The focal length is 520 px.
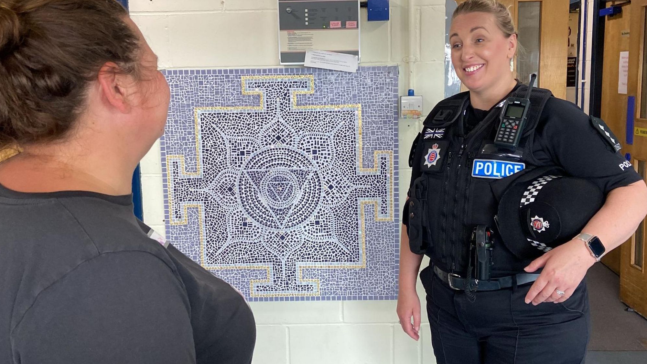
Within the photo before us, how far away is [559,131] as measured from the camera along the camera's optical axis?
1277 mm

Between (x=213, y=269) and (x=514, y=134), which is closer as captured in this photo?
(x=514, y=134)

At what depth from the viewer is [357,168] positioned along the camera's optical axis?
209 cm

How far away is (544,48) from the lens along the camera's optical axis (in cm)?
282

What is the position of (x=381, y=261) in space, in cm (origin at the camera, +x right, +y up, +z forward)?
(24, -33, 215)

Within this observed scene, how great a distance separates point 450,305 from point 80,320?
107 centimetres

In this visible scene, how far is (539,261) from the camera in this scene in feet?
3.91

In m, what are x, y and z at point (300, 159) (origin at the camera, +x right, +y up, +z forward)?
(-0.09, 0.09, 2.10)

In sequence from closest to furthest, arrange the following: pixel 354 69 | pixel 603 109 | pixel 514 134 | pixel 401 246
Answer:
pixel 514 134
pixel 401 246
pixel 354 69
pixel 603 109

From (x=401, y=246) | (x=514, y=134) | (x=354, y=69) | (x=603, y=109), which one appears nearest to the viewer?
(x=514, y=134)

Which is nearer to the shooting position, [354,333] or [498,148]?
[498,148]

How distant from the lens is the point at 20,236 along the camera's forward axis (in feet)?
2.00

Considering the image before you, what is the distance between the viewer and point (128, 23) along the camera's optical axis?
0.75 metres

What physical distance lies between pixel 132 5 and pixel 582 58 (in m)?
4.11

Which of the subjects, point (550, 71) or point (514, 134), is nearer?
point (514, 134)

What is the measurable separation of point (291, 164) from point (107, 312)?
5.03 ft

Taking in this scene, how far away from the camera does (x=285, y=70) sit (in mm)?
2056

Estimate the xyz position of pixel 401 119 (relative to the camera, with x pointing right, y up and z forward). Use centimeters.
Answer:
(31, 25, 206)

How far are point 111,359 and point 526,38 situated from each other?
9.20 feet

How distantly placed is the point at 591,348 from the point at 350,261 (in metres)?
1.60

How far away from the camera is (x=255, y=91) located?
2075 mm

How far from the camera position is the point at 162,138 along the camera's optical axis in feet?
6.95

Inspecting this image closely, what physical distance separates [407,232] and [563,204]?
488 mm
